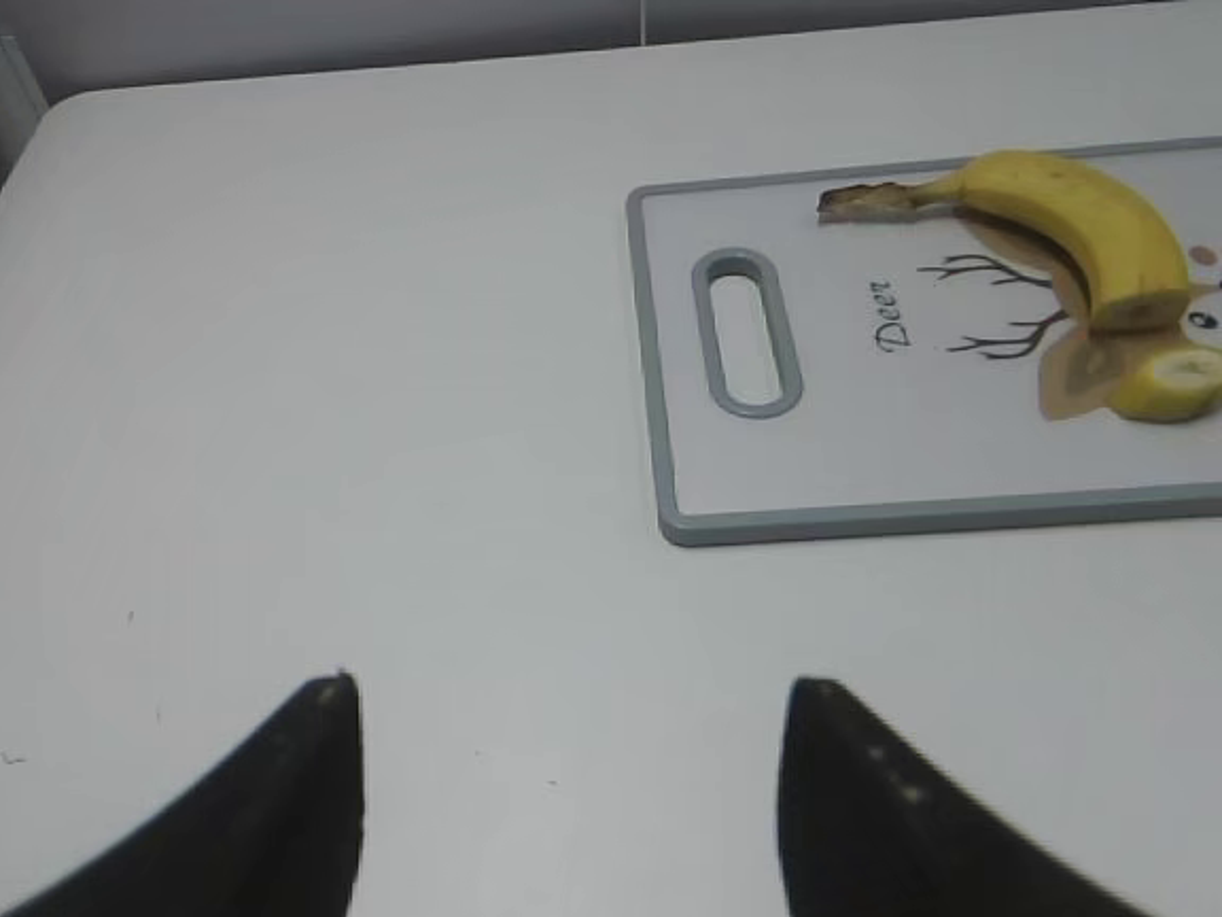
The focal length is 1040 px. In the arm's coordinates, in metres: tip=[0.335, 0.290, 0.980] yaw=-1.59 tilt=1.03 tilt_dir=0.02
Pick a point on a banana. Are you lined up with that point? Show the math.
Banana: at (1091, 215)
Going straight down, the gripper lands: below the image
Error right in the image ~ 0.222 m
Error up in the image ~ 0.327 m
Image right, in the arm's axes = (cos(yaw), sin(yaw)) = (cos(-1.59), sin(-1.59)) = (-0.019, -1.000)
Image up, in the arm's axes = (-sin(yaw), cos(yaw)) = (1.000, -0.019)
Move = error right * image right + error up * image up = 0.222 * (-0.019, -1.000) + 0.327 * (1.000, -0.019) = (0.323, -0.228) m
New position = tip + move = (0.335, 0.290) + (0.323, -0.228) = (0.658, 0.062) m
Distance to move = sqrt(0.323**2 + (-0.228)**2) = 0.395 m
Lined up (within 0.02 m)? 0.395 >= 0.02, so no
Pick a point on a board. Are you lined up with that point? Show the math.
Board: at (862, 457)
Going straight down, the gripper lands: below the image
Error right in the image ~ 0.111 m
Error up in the image ~ 0.220 m
Image right, in the arm's axes = (cos(yaw), sin(yaw)) = (cos(-1.59), sin(-1.59)) = (-0.019, -1.000)
Image up, in the arm's axes = (-sin(yaw), cos(yaw)) = (1.000, -0.019)
Move = error right * image right + error up * image up = 0.111 * (-0.019, -1.000) + 0.220 * (1.000, -0.019) = (0.218, -0.115) m
New position = tip + move = (0.335, 0.290) + (0.218, -0.115) = (0.553, 0.175) m
Distance to move = sqrt(0.218**2 + (-0.115)**2) = 0.246 m
Lined up (within 0.02 m)? 0.246 >= 0.02, so no
